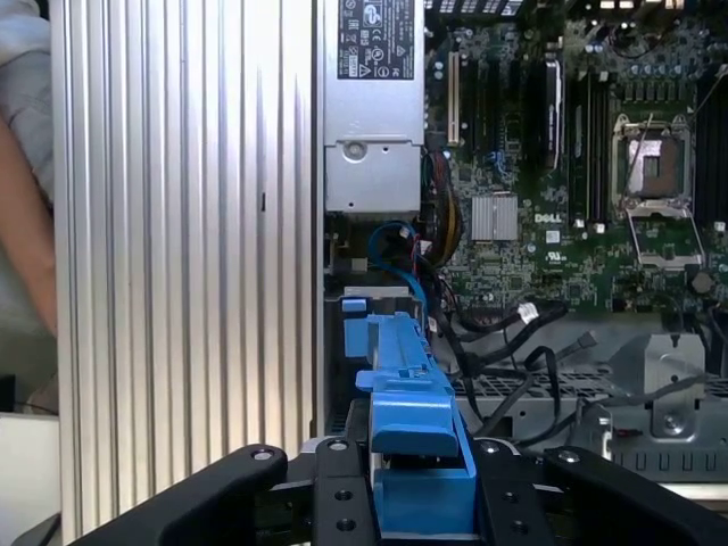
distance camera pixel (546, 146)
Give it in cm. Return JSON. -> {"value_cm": 36.7}
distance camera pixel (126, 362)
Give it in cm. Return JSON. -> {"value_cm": 46.9}
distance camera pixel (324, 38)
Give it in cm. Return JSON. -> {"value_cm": 29.0}
